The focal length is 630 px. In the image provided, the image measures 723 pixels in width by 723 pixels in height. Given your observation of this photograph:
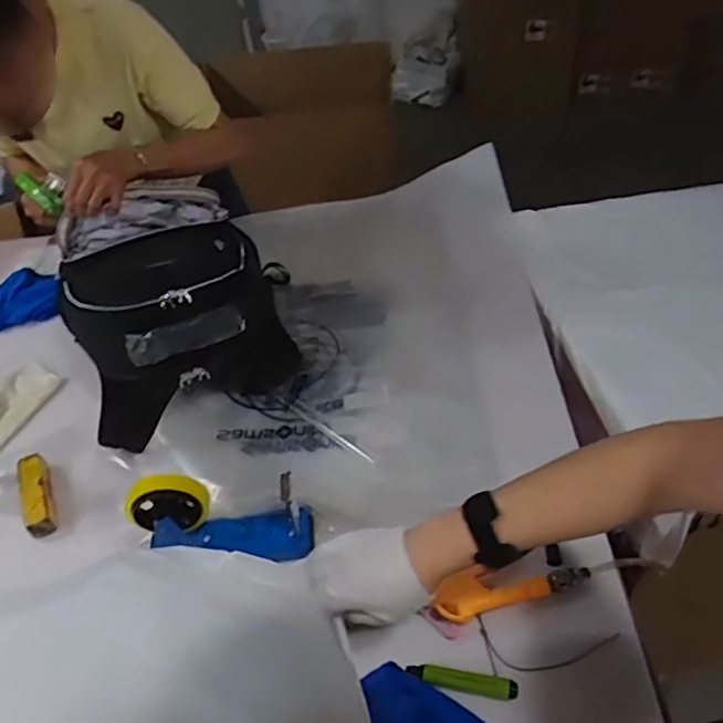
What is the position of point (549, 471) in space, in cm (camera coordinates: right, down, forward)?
(16.3, 9.5, 54.1)

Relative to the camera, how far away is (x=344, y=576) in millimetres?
580

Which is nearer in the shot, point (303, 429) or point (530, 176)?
point (303, 429)

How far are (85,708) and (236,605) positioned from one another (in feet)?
0.409

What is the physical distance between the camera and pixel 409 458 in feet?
3.014

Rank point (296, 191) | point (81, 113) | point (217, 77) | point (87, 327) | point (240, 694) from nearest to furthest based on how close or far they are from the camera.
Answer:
1. point (240, 694)
2. point (87, 327)
3. point (81, 113)
4. point (296, 191)
5. point (217, 77)

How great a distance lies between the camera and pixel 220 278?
2.943 ft

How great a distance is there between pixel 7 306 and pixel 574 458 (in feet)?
3.551

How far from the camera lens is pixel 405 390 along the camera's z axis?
0.988 m

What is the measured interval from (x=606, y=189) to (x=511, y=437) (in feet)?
2.691

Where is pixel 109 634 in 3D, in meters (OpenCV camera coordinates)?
(-0.169, 0.183, 0.420)

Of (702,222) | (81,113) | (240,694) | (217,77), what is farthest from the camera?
(217,77)

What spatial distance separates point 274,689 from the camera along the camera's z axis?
443 mm

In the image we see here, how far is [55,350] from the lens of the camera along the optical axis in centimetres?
110.9

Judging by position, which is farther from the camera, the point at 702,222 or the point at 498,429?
the point at 702,222

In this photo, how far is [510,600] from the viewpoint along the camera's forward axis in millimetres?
726

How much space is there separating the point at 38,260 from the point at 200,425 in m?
0.646

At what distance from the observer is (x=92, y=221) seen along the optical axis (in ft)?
3.090

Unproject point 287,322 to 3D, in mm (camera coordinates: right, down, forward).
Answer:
(-135, -72, 1145)

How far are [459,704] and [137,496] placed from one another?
1.358 feet

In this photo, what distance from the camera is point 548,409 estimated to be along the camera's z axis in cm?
95.0

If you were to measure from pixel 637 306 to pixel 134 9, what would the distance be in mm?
978

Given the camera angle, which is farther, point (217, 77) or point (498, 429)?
point (217, 77)
